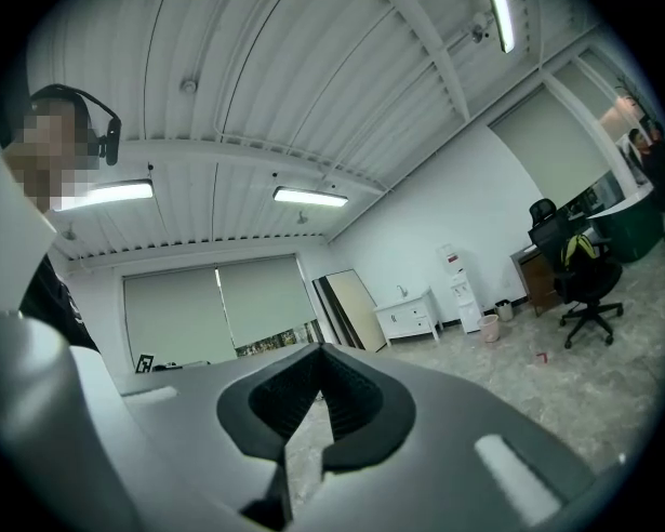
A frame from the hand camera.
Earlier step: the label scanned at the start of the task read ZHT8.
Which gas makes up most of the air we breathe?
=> nitrogen
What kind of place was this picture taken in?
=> an indoor office-like room
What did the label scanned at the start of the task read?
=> The label read ZHT8.
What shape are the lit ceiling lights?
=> long and rectangular
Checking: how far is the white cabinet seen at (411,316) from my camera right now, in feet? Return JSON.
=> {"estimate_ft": 8.7}
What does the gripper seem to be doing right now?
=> not clear; it isn't holding anything
